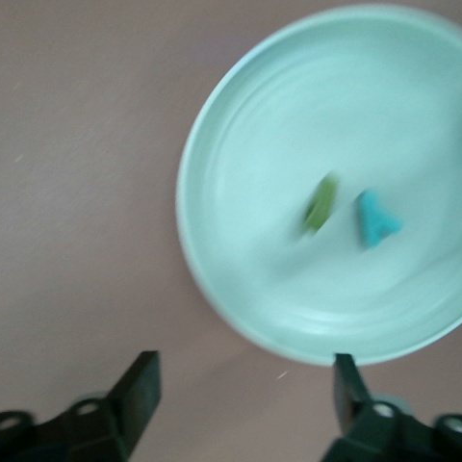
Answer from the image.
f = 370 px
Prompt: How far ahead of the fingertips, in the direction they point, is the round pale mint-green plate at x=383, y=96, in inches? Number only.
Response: 2.4

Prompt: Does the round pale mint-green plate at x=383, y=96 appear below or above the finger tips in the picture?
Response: Above.

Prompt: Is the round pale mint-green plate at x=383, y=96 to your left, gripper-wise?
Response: No.

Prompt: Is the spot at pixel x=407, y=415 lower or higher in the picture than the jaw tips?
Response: Lower.

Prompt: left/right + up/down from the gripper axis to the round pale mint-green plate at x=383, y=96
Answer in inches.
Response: right 2.9, up 5.1

